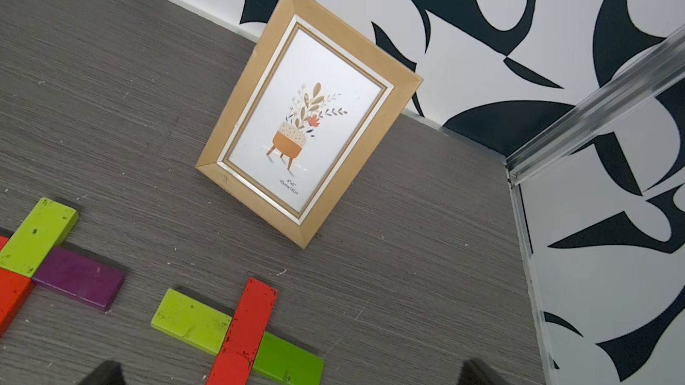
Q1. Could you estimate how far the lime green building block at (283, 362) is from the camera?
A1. Approximately 29.6 centimeters.

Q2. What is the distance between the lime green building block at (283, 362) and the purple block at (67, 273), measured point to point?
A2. Approximately 18.8 centimeters.

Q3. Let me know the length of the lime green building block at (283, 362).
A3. Approximately 5.9 centimeters.

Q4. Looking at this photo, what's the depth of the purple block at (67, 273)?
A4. Approximately 27.5 centimeters.

